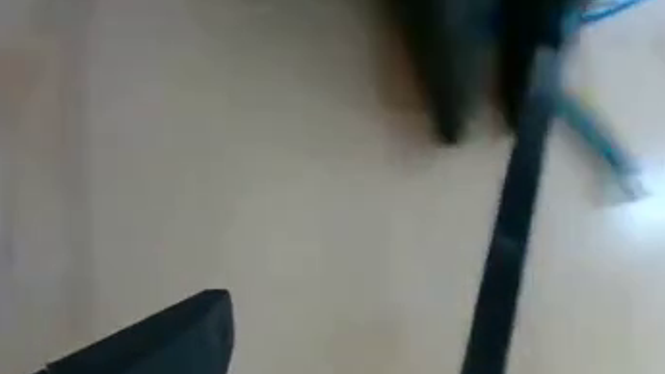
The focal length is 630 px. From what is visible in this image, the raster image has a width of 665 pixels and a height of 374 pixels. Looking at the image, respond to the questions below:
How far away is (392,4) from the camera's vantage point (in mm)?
211

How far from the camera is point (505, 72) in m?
0.215

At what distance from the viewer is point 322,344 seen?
7.10 inches

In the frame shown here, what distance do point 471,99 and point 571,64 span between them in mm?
55

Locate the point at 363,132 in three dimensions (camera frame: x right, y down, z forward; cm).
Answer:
(1.0, -1.7, 19.8)

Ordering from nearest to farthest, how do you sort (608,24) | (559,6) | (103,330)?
(103,330) → (559,6) → (608,24)

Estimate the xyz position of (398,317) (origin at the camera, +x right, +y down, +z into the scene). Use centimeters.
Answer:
(2.0, 4.0, 18.9)

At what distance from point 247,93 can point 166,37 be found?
0.026 m

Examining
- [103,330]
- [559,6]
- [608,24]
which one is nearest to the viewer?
[103,330]

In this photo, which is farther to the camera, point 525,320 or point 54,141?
point 525,320

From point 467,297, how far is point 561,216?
0.049 meters

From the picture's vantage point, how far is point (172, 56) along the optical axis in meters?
0.185

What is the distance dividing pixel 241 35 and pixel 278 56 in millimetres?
12

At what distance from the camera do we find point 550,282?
0.208m

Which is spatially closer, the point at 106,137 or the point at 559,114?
the point at 106,137

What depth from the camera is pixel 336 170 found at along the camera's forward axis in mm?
193

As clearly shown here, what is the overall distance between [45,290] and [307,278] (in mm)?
66

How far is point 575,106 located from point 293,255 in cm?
12.1

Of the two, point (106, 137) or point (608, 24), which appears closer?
point (106, 137)

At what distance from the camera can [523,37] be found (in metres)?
0.208

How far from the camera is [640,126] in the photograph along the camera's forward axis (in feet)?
0.772

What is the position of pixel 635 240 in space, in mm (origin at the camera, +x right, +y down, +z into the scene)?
(115, 20, 223)

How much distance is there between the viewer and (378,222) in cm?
19.3
